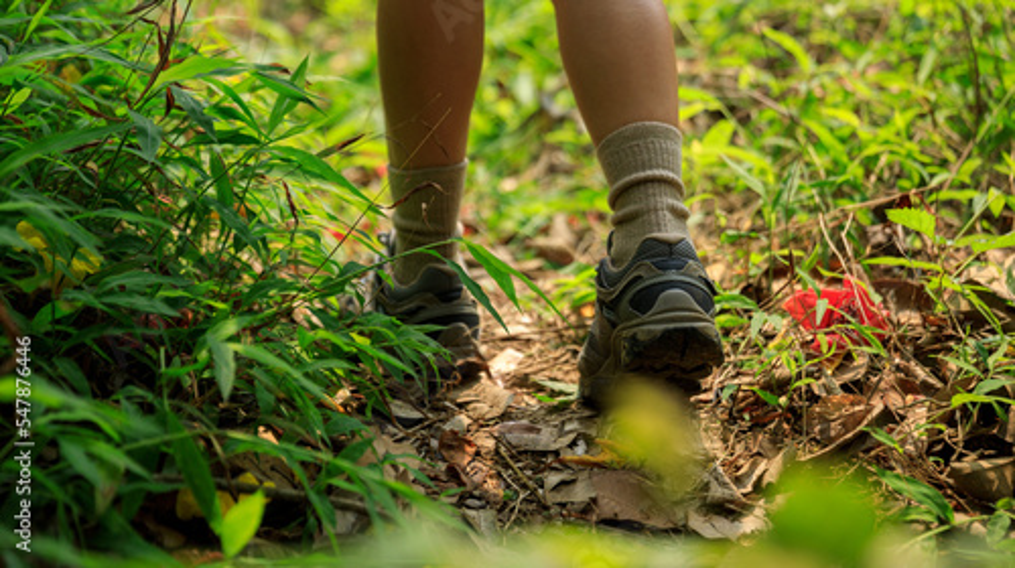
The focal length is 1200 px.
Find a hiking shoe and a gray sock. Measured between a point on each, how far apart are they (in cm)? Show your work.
Hiking shoe: at (650, 323), depth ≈ 93.4 cm
Gray sock: at (644, 187), depth ≈ 99.1 cm
Difference across the image ≈ 11.1 cm
Depth difference = 99.1 − 93.4 = 5.7 cm
Straight-line distance = √(difference across the image² + depth difference²) = √(11.1² + 5.7²) = 12.5 cm
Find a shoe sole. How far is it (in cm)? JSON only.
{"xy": [660, 349], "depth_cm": 93.4}
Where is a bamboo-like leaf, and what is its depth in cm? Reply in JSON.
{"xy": [242, 524], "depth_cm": 68.7}
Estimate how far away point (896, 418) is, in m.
0.980
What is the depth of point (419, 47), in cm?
103.7
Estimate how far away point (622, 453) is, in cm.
98.3
